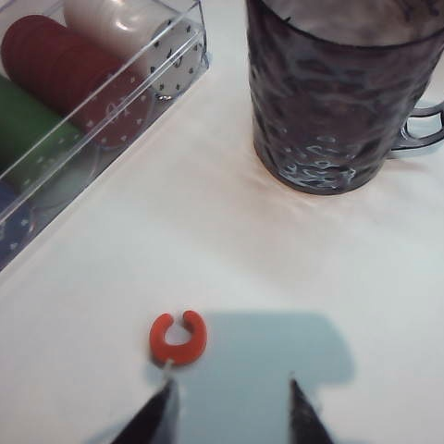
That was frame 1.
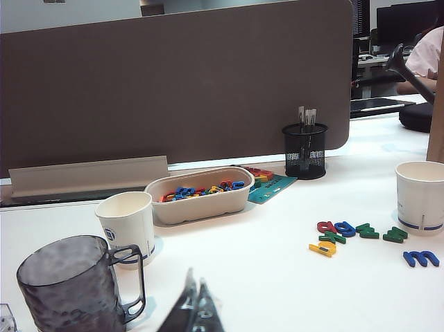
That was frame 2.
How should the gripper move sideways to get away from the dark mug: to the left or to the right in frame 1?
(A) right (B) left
(B) left
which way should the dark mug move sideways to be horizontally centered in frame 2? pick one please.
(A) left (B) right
(B) right
